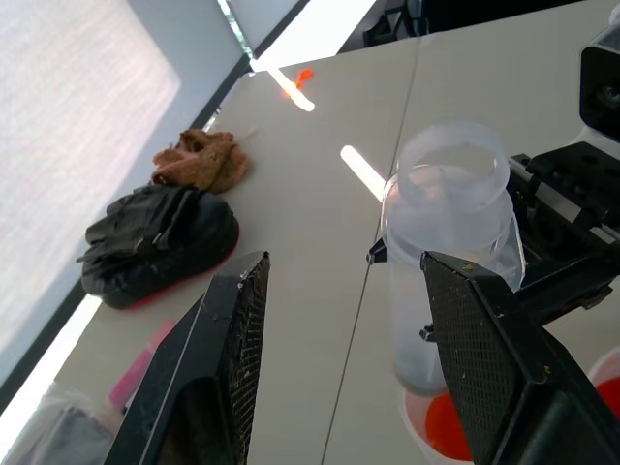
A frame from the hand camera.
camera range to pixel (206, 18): 0.974 meters
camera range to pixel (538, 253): 0.158 meters
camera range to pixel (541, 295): 0.127 meters
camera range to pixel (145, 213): 0.507 meters
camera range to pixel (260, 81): 0.806 meters
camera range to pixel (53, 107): 0.665 meters
